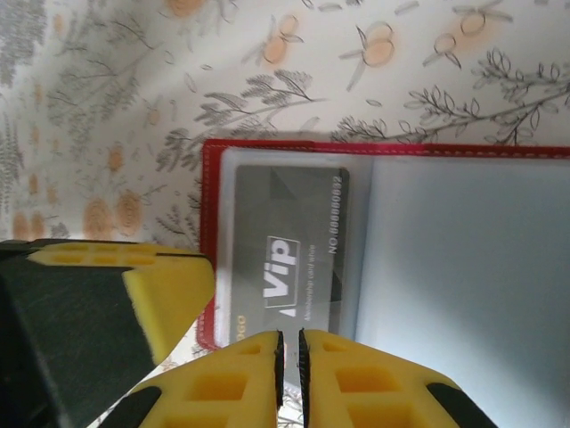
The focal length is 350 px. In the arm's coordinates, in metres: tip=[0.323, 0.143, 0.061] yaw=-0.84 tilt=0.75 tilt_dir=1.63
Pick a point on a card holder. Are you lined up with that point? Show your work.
Card holder: at (450, 272)
Spot straight below the gripper: (352, 313)
Offset right in the image: about 0.032 m
Offset up in the image: about 0.017 m
Image right, in the arm's axes = (cos(yaw), sin(yaw)) = (cos(-0.84), sin(-0.84)) = (0.667, -0.745)
Image up, in the arm's axes = (-sin(yaw), cos(yaw)) = (0.745, 0.667)
Move = offset right * image right + offset up * image up = 0.032 * (0.667, -0.745) + 0.017 * (0.745, 0.667) = (0.034, -0.013) m
Target = tip + move = (0.323, 0.143) + (0.034, -0.013) = (0.357, 0.130) m
Distance to move = sqrt(0.034^2 + (-0.013)^2) = 0.036 m
Lined up (within 0.02 m)? 0.036 >= 0.02, so no
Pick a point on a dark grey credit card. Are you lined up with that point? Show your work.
Dark grey credit card: at (291, 209)
Spot straight below the gripper: (352, 313)
Offset right in the image: about -0.024 m
Offset up in the image: about 0.038 m
Image right, in the arm's axes = (cos(yaw), sin(yaw)) = (cos(-0.84), sin(-0.84)) = (0.667, -0.745)
Image up, in the arm's axes = (-sin(yaw), cos(yaw)) = (0.745, 0.667)
Move = offset right * image right + offset up * image up = -0.024 * (0.667, -0.745) + 0.038 * (0.745, 0.667) = (0.012, 0.043) m
Target = tip + move = (0.323, 0.143) + (0.012, 0.043) = (0.335, 0.186) m
Distance to move = sqrt(0.012^2 + 0.043^2) = 0.045 m
Lined up (within 0.02 m)? 0.045 >= 0.02, so no
